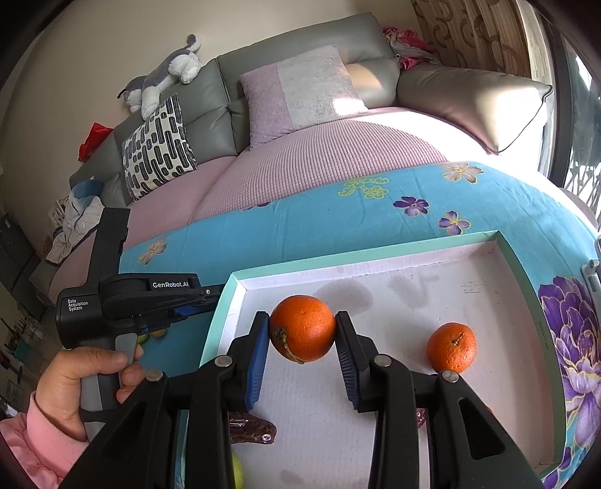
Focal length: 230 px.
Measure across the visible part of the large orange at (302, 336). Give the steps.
Physical size ≈ 3.3 cm
Opposite edges: (302, 295), (302, 363)
Size in pixels = 363 - 295 = 68 px
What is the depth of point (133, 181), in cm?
77.6
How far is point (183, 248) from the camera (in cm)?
38.1
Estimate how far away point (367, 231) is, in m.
0.263
